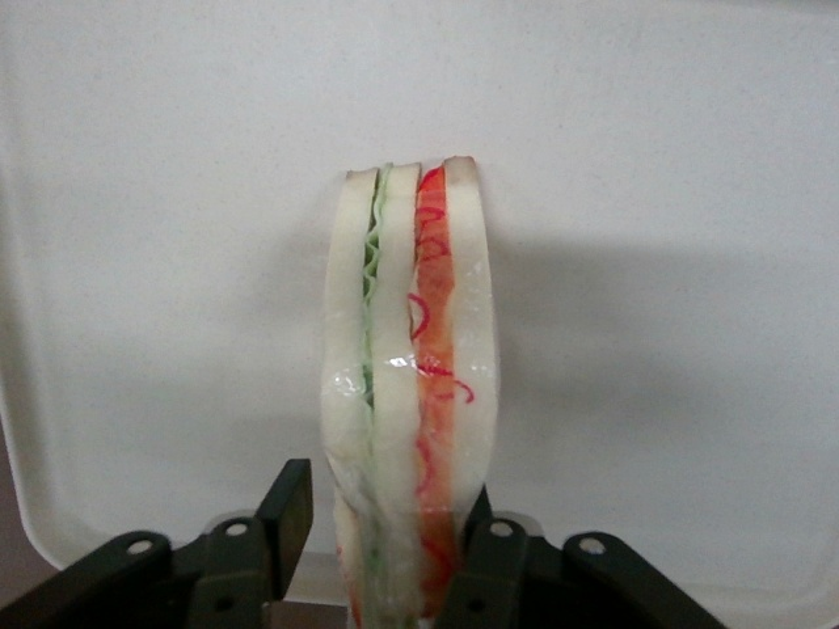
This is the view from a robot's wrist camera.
In the wrist cam view, is the tray at (653, 140) up or down from where the gripper points, and by how much, in cm? Leave out the unit. Use signs: + is down. -> -11.2
Along the line the hand is pointing, how far ahead of the fingertips does the tray at (653, 140) lie, in cm? Leave out the unit. -> 3.3
Tell me the sideways offset of the tray at (653, 140) relative to the end effector. Measure in cm. Leave out the unit. Positive means right. -> 9.3
